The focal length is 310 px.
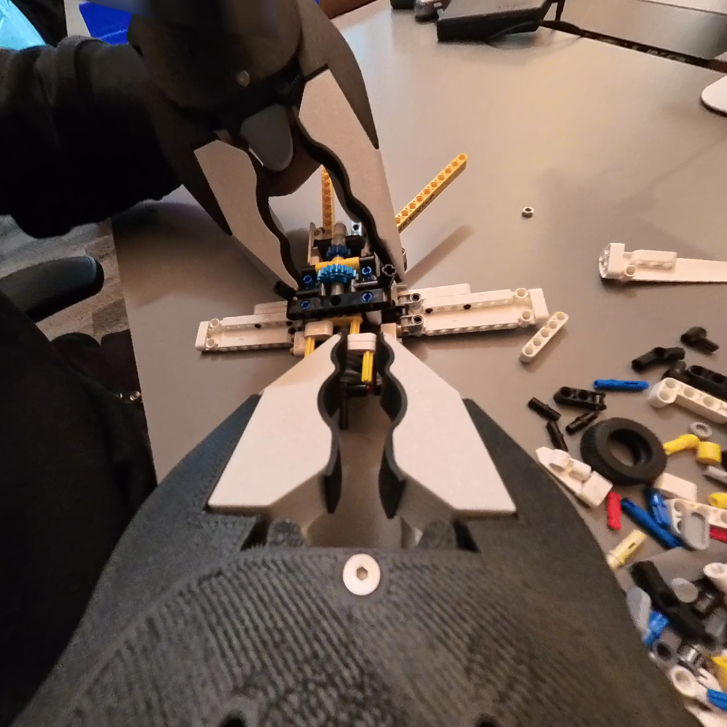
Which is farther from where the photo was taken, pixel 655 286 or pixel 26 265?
pixel 26 265

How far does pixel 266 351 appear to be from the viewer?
21.6 centimetres

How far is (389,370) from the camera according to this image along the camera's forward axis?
107mm

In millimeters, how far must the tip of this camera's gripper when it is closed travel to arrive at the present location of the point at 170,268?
225

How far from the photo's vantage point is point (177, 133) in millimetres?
147

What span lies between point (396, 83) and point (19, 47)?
7.999ft

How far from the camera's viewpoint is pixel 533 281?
0.688 ft

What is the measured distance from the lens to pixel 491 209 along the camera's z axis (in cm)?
24.9

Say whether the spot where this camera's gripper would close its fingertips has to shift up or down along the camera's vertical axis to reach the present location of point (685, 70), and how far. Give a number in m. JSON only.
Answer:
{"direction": "up", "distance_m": 0.273}

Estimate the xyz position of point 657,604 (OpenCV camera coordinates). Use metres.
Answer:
(0.113, 0.093, 0.117)

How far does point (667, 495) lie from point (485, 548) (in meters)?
0.14

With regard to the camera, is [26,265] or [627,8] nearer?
[627,8]

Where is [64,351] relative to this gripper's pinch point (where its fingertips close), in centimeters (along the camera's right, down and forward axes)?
(-34.2, 0.0, 19.7)

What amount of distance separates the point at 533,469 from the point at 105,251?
2.05 metres

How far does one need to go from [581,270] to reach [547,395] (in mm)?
100

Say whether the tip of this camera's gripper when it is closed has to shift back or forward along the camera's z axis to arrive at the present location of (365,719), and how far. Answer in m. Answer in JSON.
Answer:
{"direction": "back", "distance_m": 0.116}

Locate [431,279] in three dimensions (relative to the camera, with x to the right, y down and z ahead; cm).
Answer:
(5.0, -6.2, 22.4)

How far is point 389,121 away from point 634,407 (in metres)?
0.36

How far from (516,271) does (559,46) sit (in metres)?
0.37

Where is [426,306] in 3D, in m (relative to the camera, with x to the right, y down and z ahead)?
(0.041, -0.038, 0.200)

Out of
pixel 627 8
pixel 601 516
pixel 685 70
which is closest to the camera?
pixel 601 516

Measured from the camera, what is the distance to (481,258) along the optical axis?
22.7 centimetres

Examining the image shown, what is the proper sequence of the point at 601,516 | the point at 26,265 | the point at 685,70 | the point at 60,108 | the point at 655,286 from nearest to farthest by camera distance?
the point at 601,516
the point at 655,286
the point at 60,108
the point at 685,70
the point at 26,265

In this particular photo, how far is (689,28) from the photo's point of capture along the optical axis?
335 millimetres

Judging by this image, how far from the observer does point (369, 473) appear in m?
0.17

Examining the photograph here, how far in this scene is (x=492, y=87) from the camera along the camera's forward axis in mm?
341

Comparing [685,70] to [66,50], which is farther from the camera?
[685,70]
